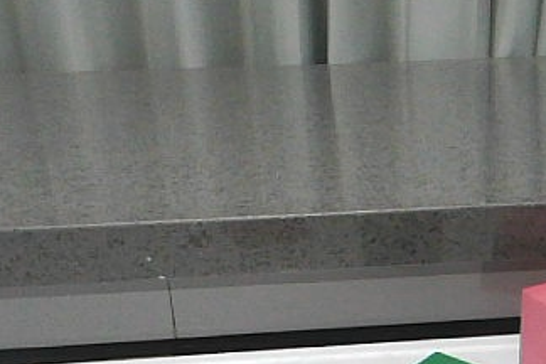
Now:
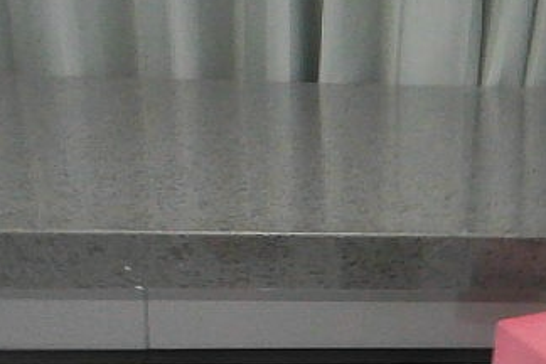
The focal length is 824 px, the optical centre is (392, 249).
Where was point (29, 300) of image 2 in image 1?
[54, 296]
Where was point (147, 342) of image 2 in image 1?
[174, 332]
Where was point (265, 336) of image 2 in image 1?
[290, 318]
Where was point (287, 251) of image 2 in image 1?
[307, 232]
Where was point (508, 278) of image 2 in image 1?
[531, 246]
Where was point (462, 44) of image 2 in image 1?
[470, 16]
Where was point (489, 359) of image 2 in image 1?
[517, 328]
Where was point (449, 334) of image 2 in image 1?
[475, 306]
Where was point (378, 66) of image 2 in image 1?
[386, 44]
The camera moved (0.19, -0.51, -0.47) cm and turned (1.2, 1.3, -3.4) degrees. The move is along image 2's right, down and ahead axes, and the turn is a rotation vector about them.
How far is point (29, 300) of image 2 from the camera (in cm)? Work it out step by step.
In image 1: (54, 296)
Lens distortion: small
With the camera's turn undone = (54, 296) rotated by (-1.2, -1.3, 3.4) degrees = (29, 293)
Shift in y = 293 - 300 = -7 px, too small to triangulate
Depth by eye ≈ 53.0 cm
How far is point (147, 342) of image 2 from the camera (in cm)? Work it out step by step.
In image 1: (174, 332)
Lens distortion: small
With the camera's turn undone = (174, 332) rotated by (-1.2, -1.3, 3.4) degrees = (148, 336)
Shift in y = 336 - 342 = -6 px, too small to triangulate
Depth by eye ≈ 55.3 cm
